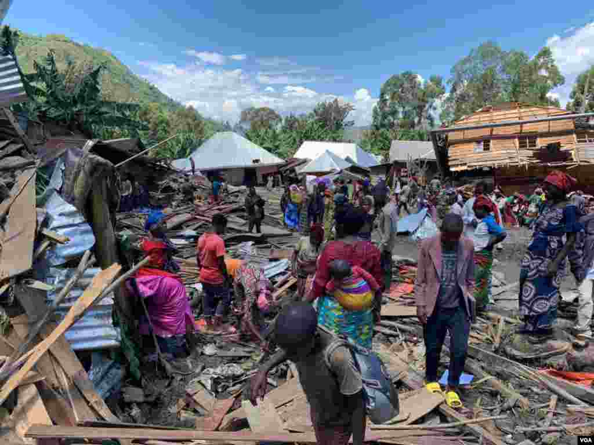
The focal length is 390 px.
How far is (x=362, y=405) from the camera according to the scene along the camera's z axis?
2.10 meters

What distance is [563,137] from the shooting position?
22281 millimetres

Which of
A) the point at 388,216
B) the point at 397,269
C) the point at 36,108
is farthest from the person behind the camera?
the point at 36,108

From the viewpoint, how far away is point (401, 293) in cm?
660

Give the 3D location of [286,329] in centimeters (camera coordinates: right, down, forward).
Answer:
(-5, 53, 189)

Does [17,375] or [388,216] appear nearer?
[17,375]

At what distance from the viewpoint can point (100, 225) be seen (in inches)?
154

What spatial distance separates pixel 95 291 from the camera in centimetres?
295

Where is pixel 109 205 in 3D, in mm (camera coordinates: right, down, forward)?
(-2025, -179, 4172)

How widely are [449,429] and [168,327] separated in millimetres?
2984

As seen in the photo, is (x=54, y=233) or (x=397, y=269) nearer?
(x=54, y=233)

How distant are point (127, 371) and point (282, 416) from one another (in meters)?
1.56

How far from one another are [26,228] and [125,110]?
11927mm

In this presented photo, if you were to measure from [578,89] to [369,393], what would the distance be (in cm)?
5178

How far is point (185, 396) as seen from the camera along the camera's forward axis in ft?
12.7

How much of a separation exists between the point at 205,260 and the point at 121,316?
4.50 feet

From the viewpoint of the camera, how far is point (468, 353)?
4.63 metres

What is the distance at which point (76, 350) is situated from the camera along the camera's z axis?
3.19m

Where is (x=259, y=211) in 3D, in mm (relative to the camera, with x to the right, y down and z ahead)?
(-1091, -313, 11242)

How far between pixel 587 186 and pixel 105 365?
20.3 meters

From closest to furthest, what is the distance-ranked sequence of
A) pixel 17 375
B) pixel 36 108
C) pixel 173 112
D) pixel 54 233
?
pixel 17 375, pixel 54 233, pixel 36 108, pixel 173 112

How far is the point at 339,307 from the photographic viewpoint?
10.2 ft

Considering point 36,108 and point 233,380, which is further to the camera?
point 36,108
